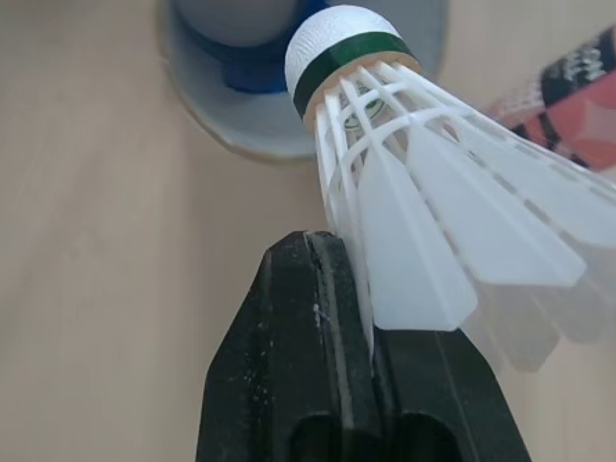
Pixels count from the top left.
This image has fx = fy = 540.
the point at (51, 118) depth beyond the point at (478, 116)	9.2 cm
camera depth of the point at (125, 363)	17.6 cm
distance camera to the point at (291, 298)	6.7 cm
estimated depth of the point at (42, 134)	18.3 cm
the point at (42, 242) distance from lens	17.2 cm
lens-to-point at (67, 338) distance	16.8 cm
